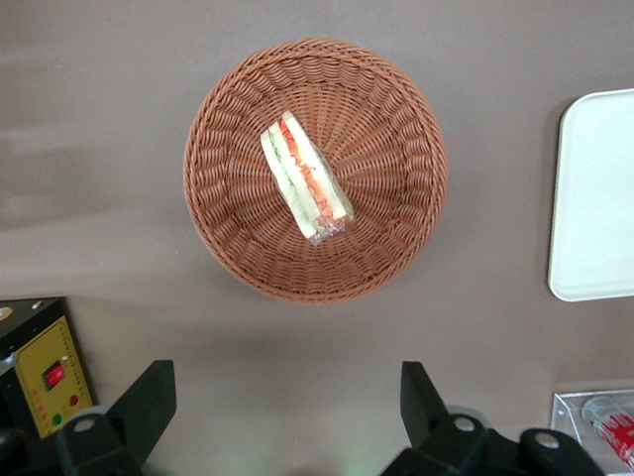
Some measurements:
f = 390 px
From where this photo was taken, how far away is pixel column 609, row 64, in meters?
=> 0.437 meters
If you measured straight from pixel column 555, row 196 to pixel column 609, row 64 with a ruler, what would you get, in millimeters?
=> 155 millimeters
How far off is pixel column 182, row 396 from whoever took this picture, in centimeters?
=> 58.3 centimeters
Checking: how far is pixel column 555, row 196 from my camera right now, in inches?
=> 19.0 inches
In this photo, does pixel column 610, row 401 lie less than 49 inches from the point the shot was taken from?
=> yes
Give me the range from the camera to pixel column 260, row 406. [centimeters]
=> 58.7 centimeters
